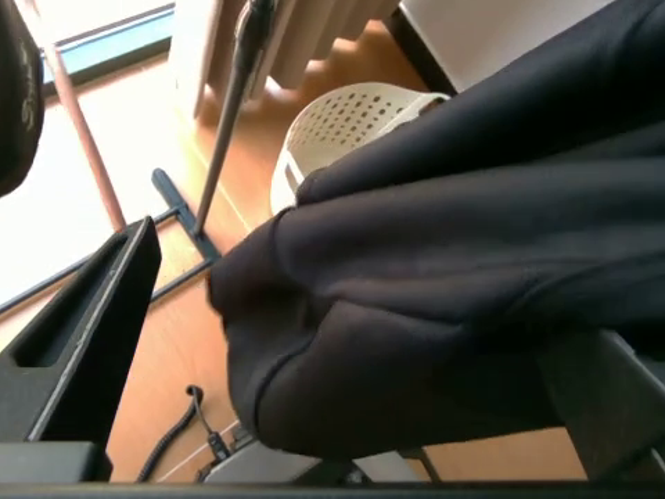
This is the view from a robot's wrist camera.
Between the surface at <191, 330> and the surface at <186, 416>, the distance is 211 mm.
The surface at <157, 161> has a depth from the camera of 1232 mm.
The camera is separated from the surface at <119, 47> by 1212 mm.
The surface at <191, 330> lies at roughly 1152 mm from the camera.
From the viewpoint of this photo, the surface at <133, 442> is 1044 mm away.
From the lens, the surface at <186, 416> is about 1087 mm away.
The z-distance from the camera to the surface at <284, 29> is 1097 mm.
